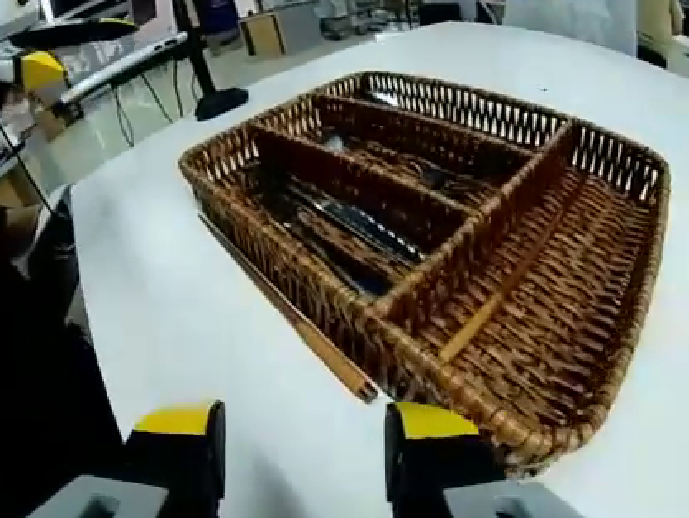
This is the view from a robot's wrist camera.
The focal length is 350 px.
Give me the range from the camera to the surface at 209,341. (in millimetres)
Around 196 millimetres
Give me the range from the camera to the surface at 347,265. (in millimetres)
Around 217 millimetres
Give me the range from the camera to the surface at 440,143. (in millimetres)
Around 264 millimetres
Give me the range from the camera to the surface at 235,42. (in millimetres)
Around 5061 millimetres
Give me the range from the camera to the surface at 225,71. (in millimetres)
Around 4220 millimetres
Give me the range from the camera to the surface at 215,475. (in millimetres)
Around 76 millimetres
